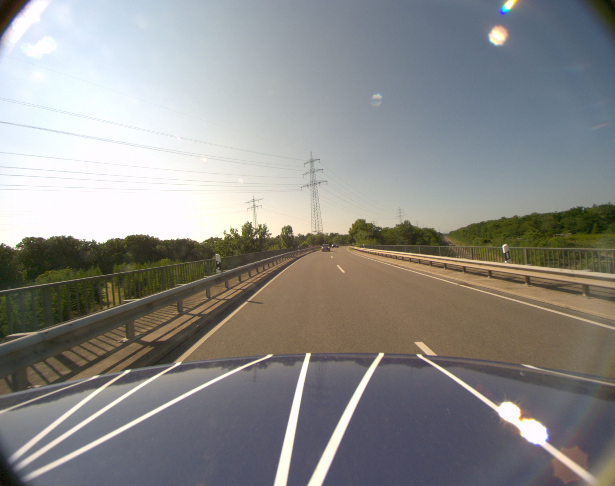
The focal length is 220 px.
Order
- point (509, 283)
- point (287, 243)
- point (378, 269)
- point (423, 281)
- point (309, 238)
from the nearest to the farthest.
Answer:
1. point (509, 283)
2. point (423, 281)
3. point (378, 269)
4. point (287, 243)
5. point (309, 238)

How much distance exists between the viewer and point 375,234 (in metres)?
60.3

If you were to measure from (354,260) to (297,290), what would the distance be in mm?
15522

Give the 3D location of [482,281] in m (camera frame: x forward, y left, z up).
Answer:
(8.69, -6.99, -1.43)

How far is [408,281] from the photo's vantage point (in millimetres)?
10067

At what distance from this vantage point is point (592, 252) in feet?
148

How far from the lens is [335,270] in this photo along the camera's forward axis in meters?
14.5

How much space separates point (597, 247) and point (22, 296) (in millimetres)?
119574

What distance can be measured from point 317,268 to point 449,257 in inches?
336

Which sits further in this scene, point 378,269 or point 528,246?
point 528,246

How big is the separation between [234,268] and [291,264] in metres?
7.41

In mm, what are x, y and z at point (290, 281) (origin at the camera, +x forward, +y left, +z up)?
(9563, 793, -1610)

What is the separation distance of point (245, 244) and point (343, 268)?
41.8 ft

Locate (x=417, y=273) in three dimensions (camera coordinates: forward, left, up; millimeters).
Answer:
(11756, -5948, -1540)

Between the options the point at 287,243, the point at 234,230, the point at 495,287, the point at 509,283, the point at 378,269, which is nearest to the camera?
the point at 509,283

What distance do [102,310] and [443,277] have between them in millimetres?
12003

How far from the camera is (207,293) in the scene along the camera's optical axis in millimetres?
5517

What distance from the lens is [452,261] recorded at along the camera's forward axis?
1111 cm

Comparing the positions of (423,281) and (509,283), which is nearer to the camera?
(509,283)

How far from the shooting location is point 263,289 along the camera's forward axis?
8036mm

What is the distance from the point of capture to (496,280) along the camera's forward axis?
695 cm

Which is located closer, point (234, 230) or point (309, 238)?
point (234, 230)

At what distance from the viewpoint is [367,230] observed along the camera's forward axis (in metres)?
60.0
